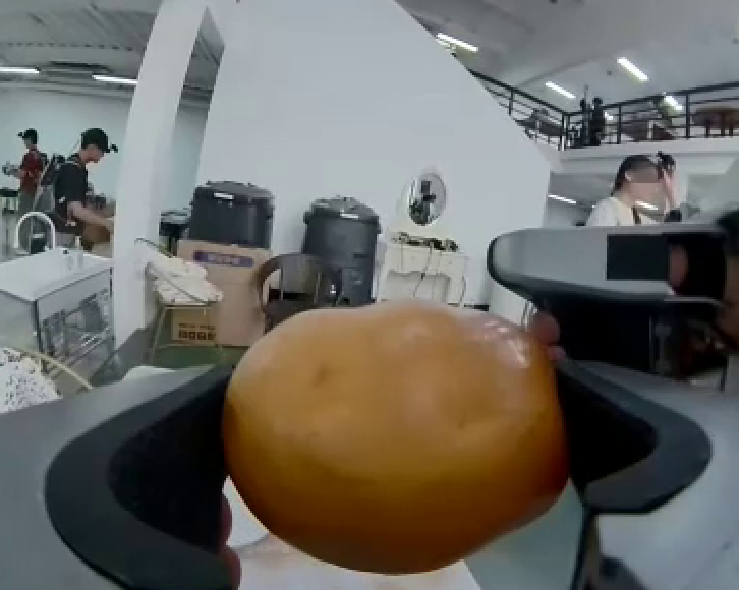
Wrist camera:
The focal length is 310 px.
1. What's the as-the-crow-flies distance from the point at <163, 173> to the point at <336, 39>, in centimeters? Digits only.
193.1
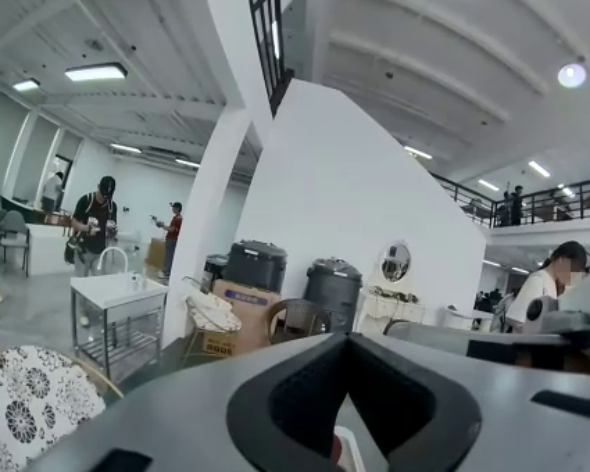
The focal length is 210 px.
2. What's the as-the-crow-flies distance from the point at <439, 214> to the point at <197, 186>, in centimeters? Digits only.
310.8
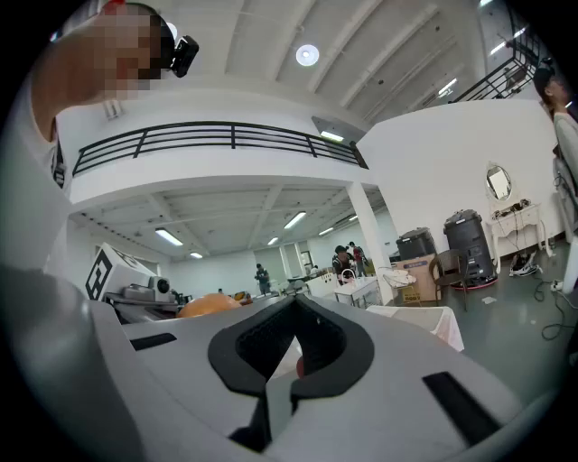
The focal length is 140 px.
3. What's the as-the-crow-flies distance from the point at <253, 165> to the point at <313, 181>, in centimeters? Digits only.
94.0
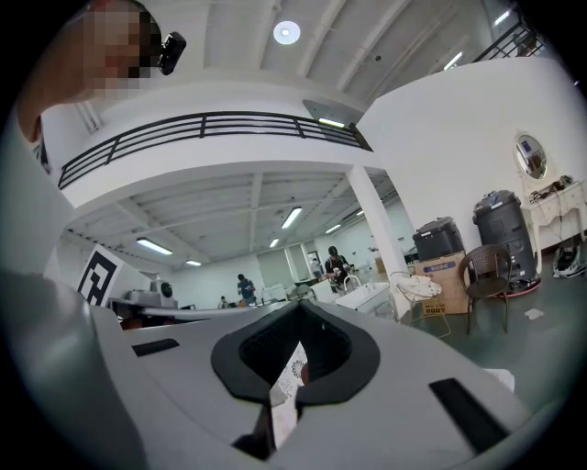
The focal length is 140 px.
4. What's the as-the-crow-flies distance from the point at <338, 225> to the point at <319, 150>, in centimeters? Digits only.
337.0
